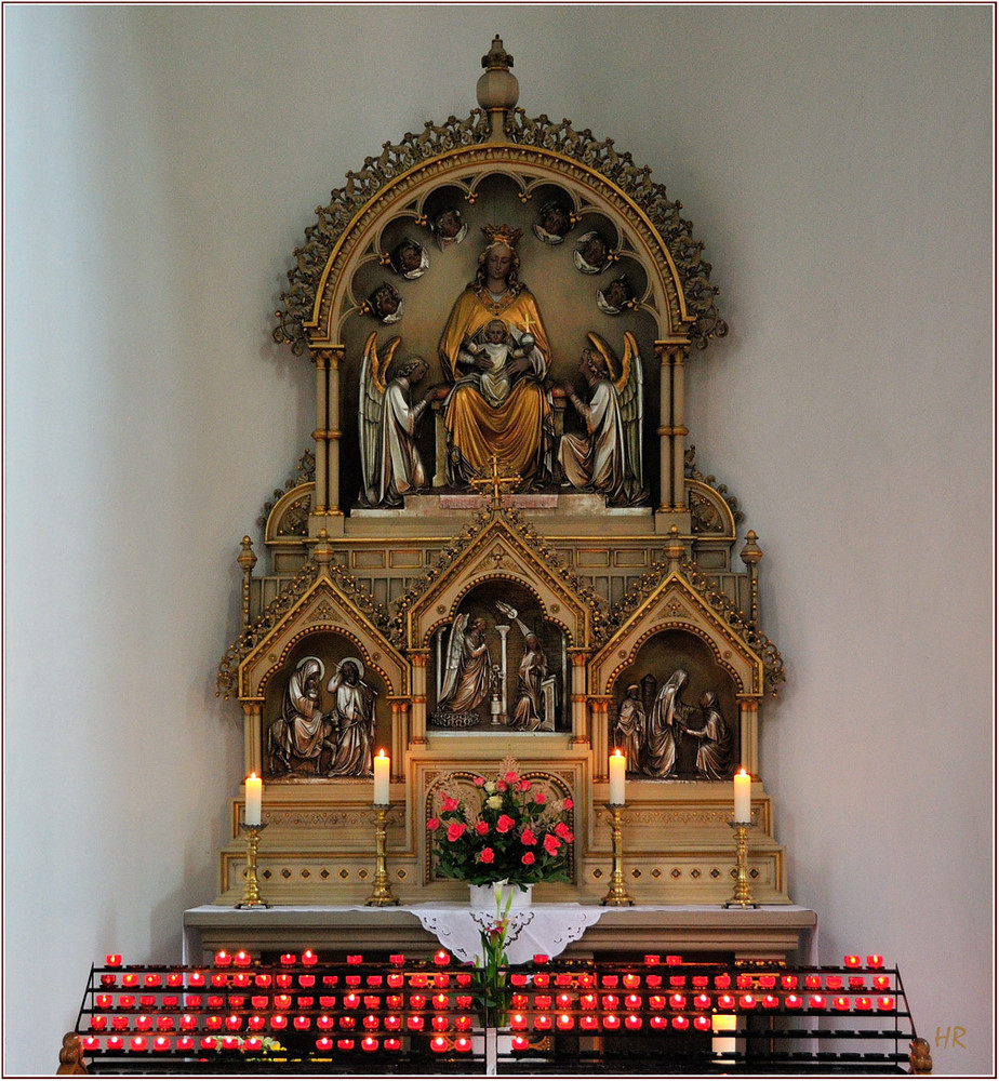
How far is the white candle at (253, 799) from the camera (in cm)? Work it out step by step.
Edges: (253, 772), (252, 826)
Real size ≈ 27.7 cm
Apparent size = √((253 - 252)² + (826 - 772)²) = 54 px
Focal length ≈ 1500 px
Depth = focal length · real size / apparent size = 1500 · 27.7 / 54 = 769.4 cm
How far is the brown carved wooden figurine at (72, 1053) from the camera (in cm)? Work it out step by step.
Edges: (72, 1031), (72, 1074)
Real size ≈ 16.1 cm
Apparent size = 1074 - 1031 = 43 px
Depth = focal length · real size / apparent size = 1500 · 16.1 / 43 = 561.6 cm
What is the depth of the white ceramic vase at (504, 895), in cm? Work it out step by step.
Edges: (469, 897), (531, 897)
Real size ≈ 31.3 cm
Apparent size = 531 - 469 = 62 px
Depth = focal length · real size / apparent size = 1500 · 31.3 / 62 = 757.3 cm
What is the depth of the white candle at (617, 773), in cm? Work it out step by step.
Edges: (617, 747), (617, 806)
Real size ≈ 30.4 cm
Apparent size = 806 - 747 = 59 px
Depth = focal length · real size / apparent size = 1500 · 30.4 / 59 = 772.9 cm
